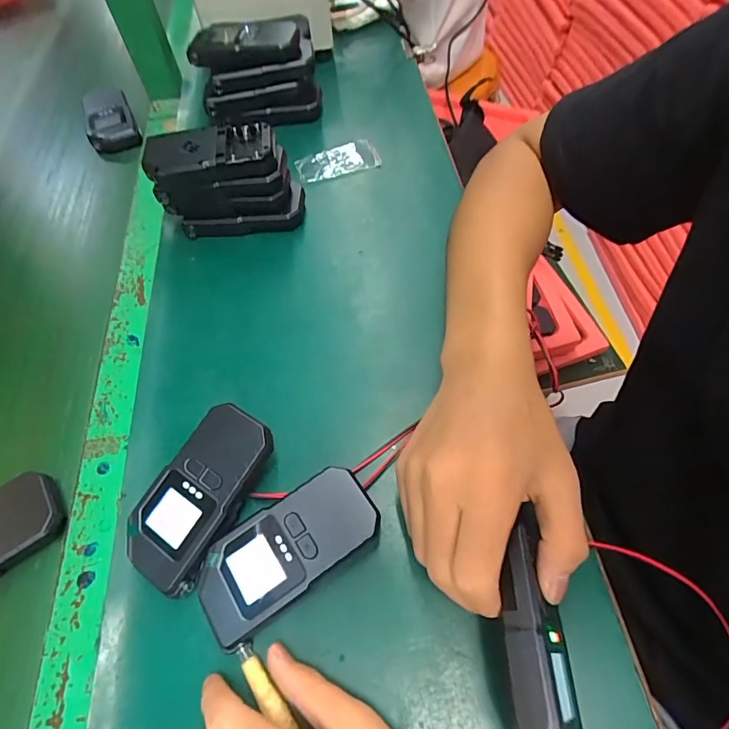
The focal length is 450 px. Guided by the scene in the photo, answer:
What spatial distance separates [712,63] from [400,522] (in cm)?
31.0

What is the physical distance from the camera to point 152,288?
1.360ft

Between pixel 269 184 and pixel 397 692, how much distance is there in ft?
1.281

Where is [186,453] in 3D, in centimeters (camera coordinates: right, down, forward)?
(-12.1, 6.1, 29.7)

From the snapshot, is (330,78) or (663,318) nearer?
(663,318)

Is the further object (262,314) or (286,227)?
(286,227)

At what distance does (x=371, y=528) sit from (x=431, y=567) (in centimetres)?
5.1

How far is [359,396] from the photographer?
0.344 m

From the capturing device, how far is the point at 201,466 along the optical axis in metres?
0.291

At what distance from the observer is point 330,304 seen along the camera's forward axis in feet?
1.278

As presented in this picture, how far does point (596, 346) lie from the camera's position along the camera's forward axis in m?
0.675

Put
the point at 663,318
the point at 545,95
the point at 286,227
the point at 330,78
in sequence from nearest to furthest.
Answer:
the point at 663,318 → the point at 286,227 → the point at 330,78 → the point at 545,95

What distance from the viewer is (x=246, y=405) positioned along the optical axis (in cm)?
34.7

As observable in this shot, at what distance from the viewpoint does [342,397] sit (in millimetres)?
344

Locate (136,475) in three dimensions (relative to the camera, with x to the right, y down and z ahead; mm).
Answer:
(-167, 81, 317)

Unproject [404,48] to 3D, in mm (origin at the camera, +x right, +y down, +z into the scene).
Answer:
(51, -409, 594)

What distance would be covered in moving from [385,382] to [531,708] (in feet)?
0.707

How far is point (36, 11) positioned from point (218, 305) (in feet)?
2.732

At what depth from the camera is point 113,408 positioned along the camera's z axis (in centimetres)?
35.1

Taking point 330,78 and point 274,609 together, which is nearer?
point 274,609

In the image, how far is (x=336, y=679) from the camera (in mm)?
249

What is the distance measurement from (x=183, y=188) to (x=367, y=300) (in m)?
0.193

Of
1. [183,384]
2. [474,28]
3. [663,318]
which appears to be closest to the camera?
[663,318]
